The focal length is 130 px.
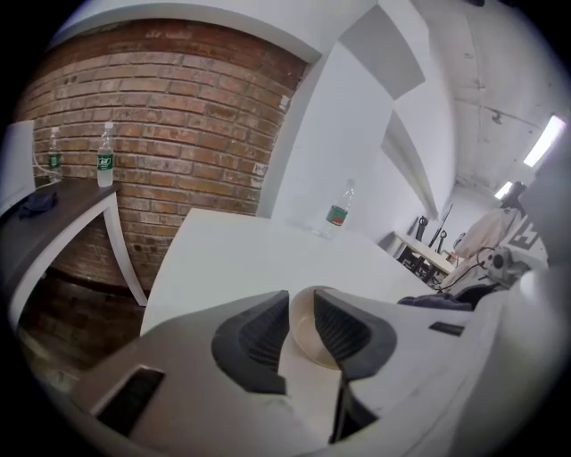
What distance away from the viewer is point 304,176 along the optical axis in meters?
0.44

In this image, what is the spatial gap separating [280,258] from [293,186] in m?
0.26

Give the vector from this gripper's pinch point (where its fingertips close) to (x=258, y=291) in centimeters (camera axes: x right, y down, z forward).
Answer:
(-6.1, 5.3, 9.1)

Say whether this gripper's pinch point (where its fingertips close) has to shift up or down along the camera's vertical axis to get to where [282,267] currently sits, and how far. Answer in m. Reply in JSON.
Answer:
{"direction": "down", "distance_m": 0.034}

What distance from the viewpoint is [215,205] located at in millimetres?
534

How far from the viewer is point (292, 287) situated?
0.23 metres

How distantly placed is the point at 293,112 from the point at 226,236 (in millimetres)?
483

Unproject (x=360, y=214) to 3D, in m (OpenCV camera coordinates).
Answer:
(0.584, -0.093, 1.060)

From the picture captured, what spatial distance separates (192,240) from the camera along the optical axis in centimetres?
23.6

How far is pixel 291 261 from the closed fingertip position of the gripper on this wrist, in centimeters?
19.2

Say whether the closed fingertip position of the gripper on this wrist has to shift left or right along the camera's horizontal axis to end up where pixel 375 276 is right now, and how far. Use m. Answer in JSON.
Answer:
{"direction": "right", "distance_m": 0.248}

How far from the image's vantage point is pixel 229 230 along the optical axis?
319mm

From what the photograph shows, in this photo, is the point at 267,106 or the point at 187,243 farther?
the point at 267,106

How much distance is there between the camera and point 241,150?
18.77 inches

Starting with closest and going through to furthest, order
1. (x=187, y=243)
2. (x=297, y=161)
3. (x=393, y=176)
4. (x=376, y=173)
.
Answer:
(x=187, y=243) < (x=297, y=161) < (x=376, y=173) < (x=393, y=176)

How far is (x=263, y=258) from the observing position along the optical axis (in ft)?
0.91

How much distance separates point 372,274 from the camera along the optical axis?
0.36 meters

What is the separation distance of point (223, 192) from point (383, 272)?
2.240 ft

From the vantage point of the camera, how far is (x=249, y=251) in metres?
0.28

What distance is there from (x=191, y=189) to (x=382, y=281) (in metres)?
0.75

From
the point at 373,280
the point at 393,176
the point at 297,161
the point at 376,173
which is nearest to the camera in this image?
the point at 373,280

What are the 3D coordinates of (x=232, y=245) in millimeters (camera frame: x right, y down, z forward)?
(-128, 42, 277)

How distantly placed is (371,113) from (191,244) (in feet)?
2.47

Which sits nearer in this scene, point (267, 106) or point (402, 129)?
point (267, 106)

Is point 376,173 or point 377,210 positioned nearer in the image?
point 376,173

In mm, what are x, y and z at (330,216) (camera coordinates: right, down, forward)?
(135, -32, 455)

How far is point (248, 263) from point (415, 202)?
2387 mm
